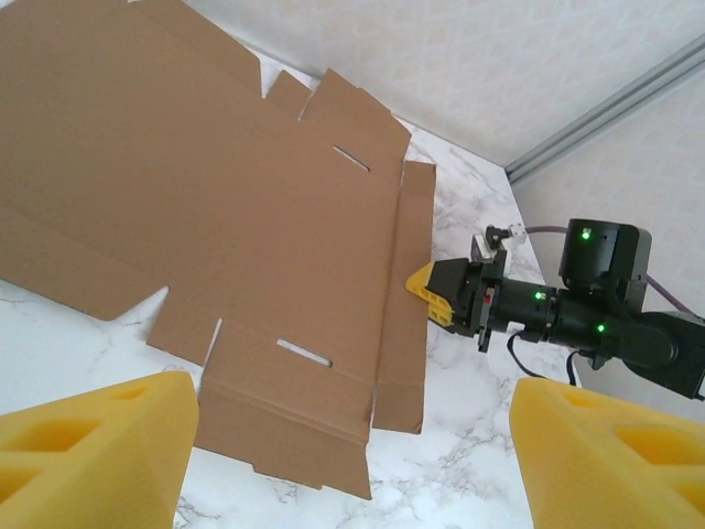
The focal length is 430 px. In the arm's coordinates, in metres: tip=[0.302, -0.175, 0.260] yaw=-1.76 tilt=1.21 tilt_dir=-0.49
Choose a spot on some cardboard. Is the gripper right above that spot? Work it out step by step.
Cardboard: pixel (152, 171)
Where the gripper would land: (104, 486)
Offset right in the picture ≈ -0.038 m, after correcting for the viewing angle (in raw pixels, the point is right of the landing spot)
Offset up in the picture ≈ 0.241 m
Picture right, in the arm's axes = (cos(yaw), sin(yaw)) = (cos(-1.76), sin(-1.76)) = (-0.188, -0.982)
Picture up, in the arm's axes = (-sin(yaw), cos(yaw)) = (0.982, -0.188)
Move = offset right × picture right + offset up × picture up = -0.038 × (-0.188, -0.982) + 0.241 × (0.982, -0.188) = (0.244, -0.008) m
New position = tip + move = (0.302, -0.175) + (0.244, -0.008) = (0.546, -0.183) m
Length of the move = √(0.244² + (-0.008)²) = 0.244 m
Lined up (within 0.02 m)? 0.244 ≥ 0.02, so no
